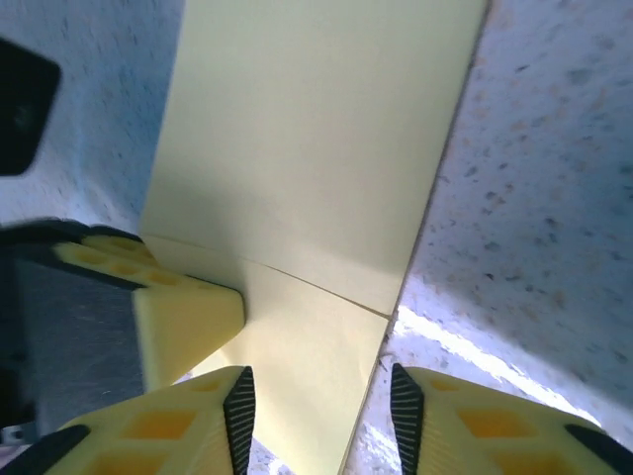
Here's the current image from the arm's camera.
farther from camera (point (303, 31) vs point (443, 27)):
point (303, 31)
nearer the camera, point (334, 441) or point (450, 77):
point (450, 77)
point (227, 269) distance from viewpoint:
6.7 inches
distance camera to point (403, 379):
3.2 inches
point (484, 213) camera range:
4.0 inches
